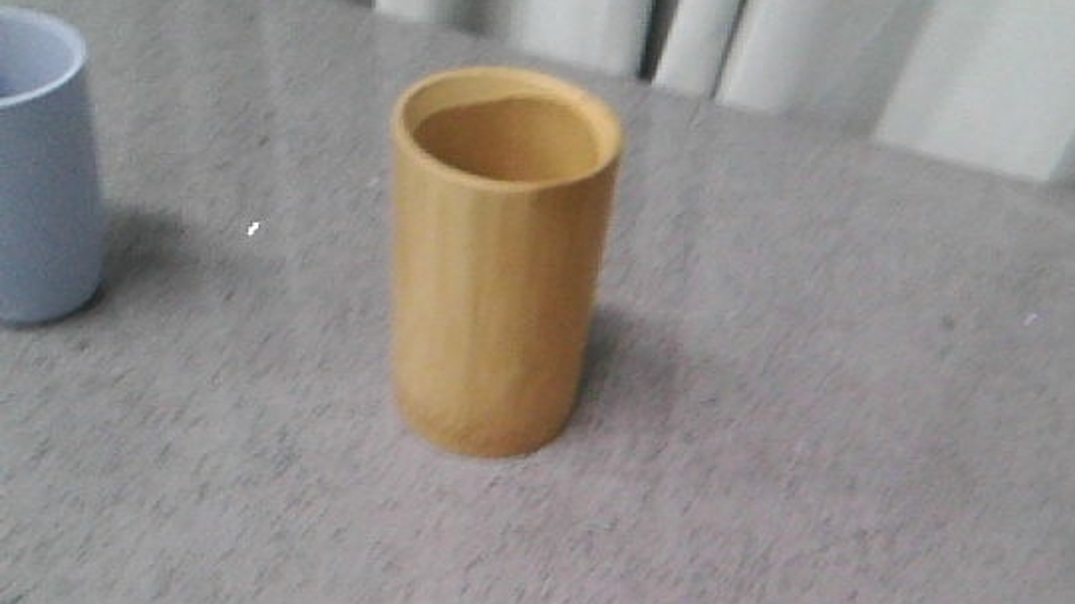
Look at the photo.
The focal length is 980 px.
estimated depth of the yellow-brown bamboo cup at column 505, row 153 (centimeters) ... 38.7
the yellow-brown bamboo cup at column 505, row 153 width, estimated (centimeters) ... 7.5
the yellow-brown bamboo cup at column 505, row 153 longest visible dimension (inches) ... 5.9
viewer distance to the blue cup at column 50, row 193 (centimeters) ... 37.4
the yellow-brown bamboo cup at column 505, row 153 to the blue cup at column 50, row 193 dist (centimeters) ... 17.2
